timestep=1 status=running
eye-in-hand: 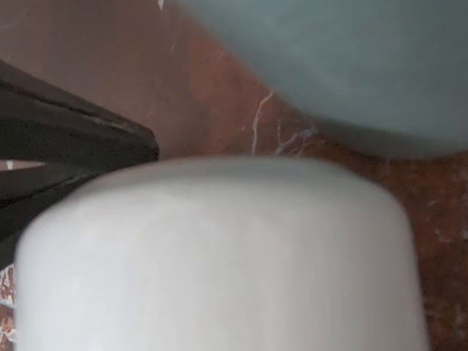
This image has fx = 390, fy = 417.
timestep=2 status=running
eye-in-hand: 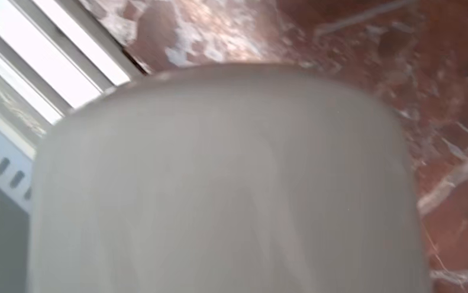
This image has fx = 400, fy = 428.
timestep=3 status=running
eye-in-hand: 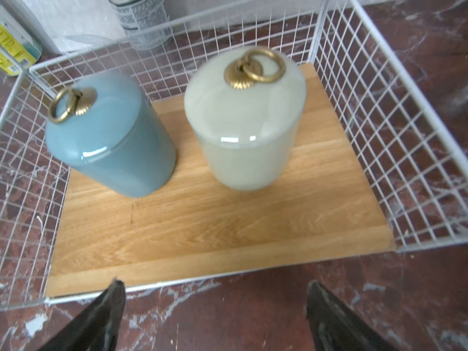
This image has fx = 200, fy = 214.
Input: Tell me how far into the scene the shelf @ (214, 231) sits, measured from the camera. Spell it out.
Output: One hundred sixty-eight millimetres
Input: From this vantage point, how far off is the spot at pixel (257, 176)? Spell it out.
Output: One hundred fifty-one millimetres
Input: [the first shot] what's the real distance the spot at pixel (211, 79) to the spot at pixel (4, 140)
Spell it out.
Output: Seventy millimetres
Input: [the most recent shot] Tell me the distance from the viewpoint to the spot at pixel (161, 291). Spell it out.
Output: One hundred sixty-five millimetres
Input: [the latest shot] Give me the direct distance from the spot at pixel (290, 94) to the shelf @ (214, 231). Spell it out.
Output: One hundred thirteen millimetres
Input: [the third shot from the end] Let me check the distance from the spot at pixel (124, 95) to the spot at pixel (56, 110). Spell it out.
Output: Sixty-three millimetres
